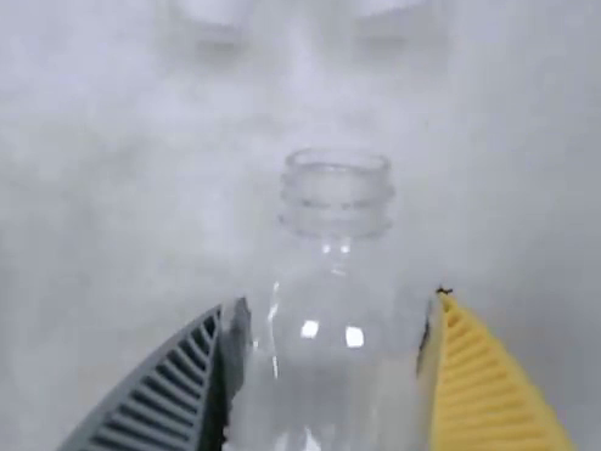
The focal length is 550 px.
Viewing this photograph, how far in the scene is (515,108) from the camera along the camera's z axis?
0.130 meters

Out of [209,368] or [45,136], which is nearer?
[209,368]

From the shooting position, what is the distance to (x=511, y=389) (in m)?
0.097

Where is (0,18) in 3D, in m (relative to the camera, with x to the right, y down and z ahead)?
(-0.068, -0.047, 0.127)

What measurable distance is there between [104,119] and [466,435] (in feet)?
0.346

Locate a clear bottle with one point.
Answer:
[330, 353]

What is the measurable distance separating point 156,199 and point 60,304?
0.042m

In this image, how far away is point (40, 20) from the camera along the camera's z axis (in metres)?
0.127

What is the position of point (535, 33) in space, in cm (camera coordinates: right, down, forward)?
(5.3, -4.4, 12.5)

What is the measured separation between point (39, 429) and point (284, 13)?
14.0 centimetres

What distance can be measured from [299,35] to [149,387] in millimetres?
82

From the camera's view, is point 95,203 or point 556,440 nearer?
point 556,440

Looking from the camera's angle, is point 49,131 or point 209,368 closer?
point 209,368

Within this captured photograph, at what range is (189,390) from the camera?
99 millimetres

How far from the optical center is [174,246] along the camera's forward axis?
0.144 meters

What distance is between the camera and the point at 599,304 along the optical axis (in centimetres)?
14.4

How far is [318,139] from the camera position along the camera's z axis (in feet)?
0.440

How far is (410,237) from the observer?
14.0 centimetres
